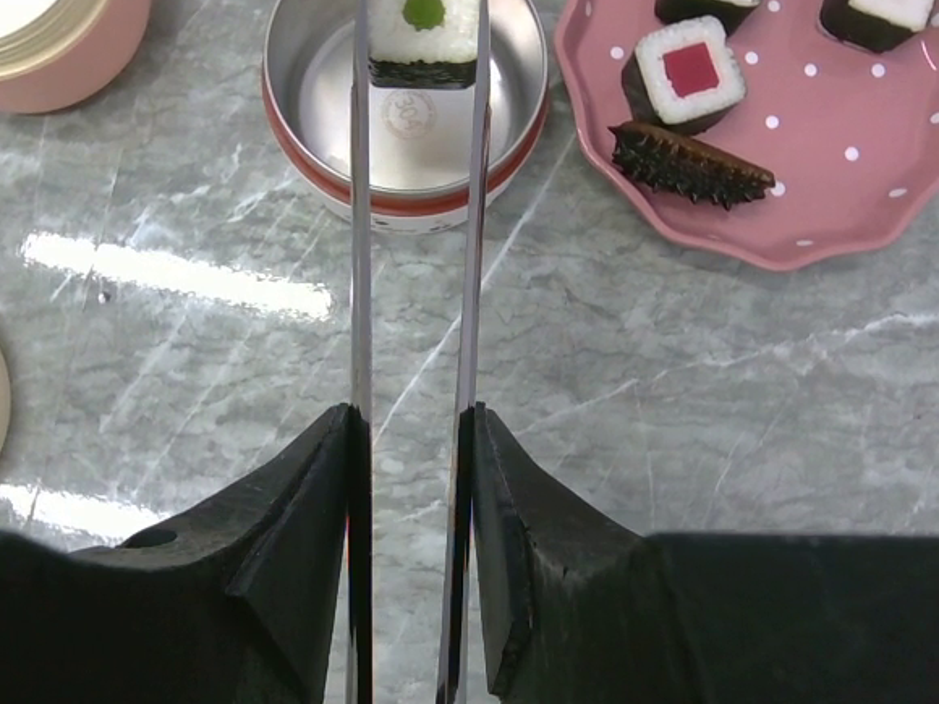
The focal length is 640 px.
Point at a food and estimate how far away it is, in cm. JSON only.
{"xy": [423, 0], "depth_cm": 19.1}
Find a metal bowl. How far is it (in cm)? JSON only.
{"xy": [418, 128], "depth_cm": 29.2}
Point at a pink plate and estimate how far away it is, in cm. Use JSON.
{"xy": [836, 117], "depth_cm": 30.0}
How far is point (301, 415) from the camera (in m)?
0.29
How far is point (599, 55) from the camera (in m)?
0.30
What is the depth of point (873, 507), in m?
0.29
